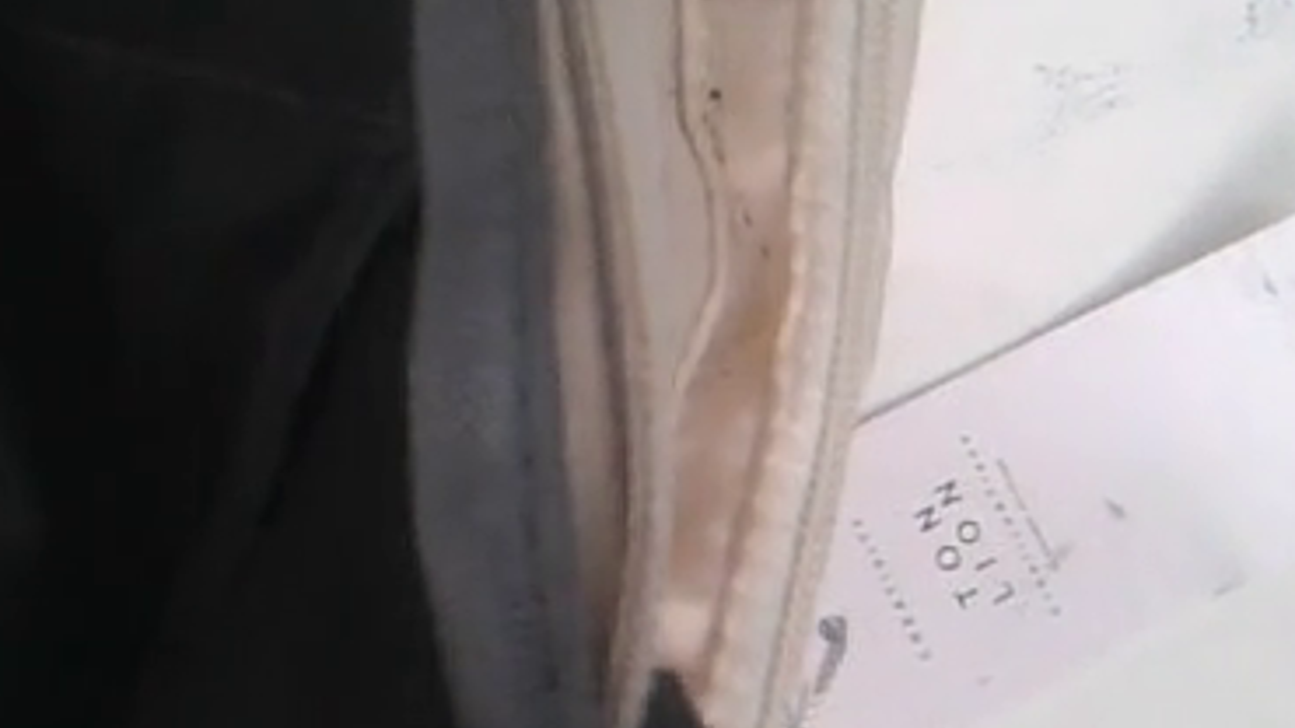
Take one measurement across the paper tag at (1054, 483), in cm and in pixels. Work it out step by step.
Physical span: about 4.7 cm
Opposite edges: (986, 357), (1135, 630)
Span in the image = sqrt((1135 - 986)^2 + (630 - 357)^2) = 311 px
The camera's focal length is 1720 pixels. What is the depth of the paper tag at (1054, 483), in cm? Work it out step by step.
Distance = focal length * physical span / span in the image = 1720 * 4.7 / 311 = 26.0 cm
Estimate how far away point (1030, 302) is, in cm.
27.0
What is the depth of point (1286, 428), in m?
0.273
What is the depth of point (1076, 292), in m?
0.272
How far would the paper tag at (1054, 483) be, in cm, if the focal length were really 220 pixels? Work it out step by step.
Distance = focal length * physical span / span in the image = 220 * 4.7 / 311 = 3.3 cm
